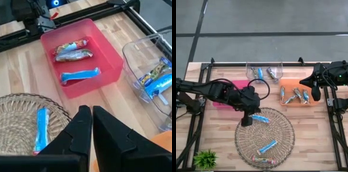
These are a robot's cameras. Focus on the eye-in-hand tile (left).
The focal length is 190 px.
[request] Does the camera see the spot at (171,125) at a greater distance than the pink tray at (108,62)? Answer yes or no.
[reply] no
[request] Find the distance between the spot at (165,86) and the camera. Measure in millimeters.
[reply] It's about 515mm away.
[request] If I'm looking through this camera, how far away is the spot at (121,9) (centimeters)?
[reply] 77.1cm, roughly.
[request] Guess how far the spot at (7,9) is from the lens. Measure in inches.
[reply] It's 89.7in away.
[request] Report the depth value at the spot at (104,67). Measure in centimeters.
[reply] Its depth is about 60.6cm.
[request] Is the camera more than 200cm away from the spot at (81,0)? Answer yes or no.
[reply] no
